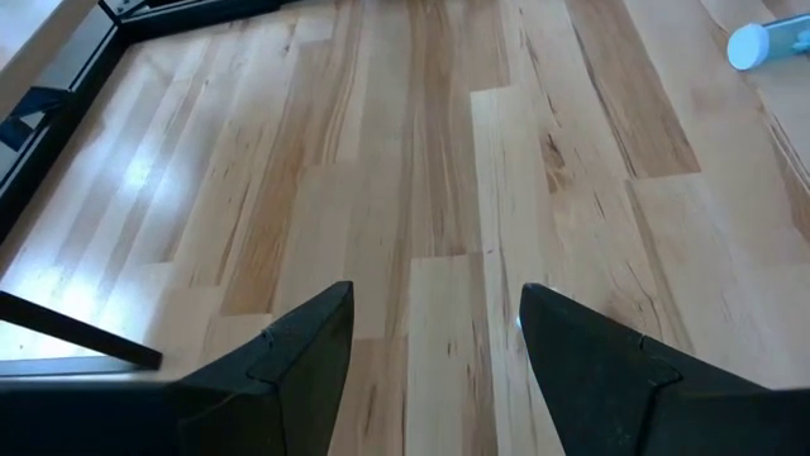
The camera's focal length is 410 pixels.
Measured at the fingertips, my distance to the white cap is 29.5 cm.
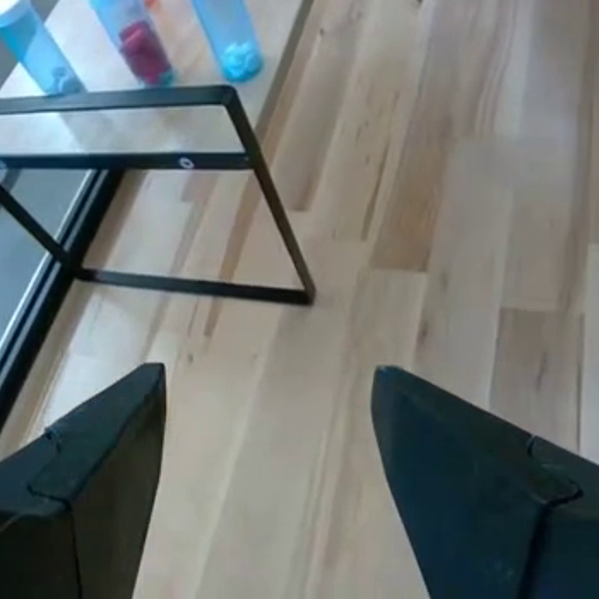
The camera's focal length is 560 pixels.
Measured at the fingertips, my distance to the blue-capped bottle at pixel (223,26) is 21.3 cm.
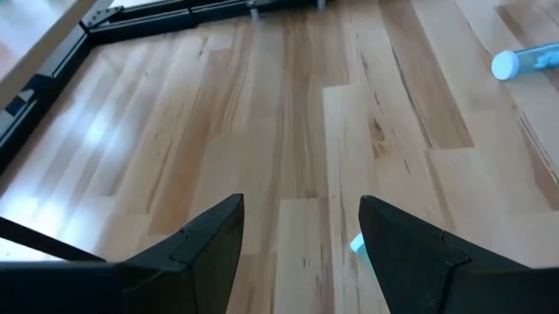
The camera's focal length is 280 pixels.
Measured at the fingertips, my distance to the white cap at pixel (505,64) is 29.1 cm.
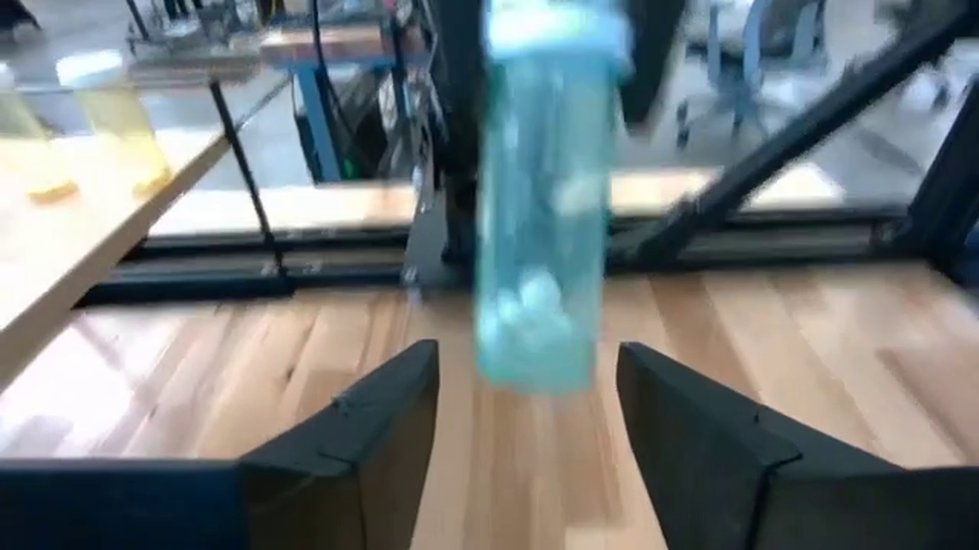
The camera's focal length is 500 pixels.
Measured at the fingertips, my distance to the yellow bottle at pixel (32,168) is 29.9 cm.
